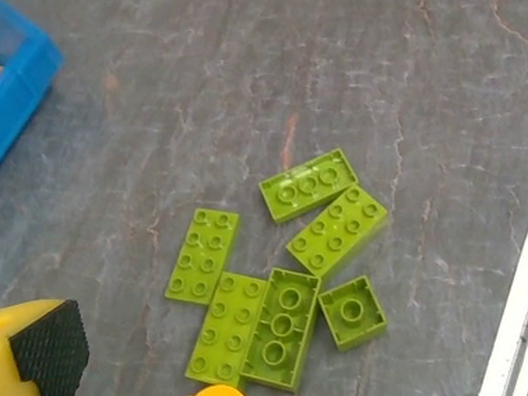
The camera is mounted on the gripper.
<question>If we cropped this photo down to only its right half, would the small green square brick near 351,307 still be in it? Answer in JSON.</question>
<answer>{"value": "yes"}</answer>
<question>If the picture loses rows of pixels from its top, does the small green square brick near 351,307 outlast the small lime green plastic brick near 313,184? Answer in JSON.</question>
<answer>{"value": "yes"}</answer>
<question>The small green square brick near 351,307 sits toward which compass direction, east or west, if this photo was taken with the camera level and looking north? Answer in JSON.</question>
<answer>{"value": "east"}</answer>
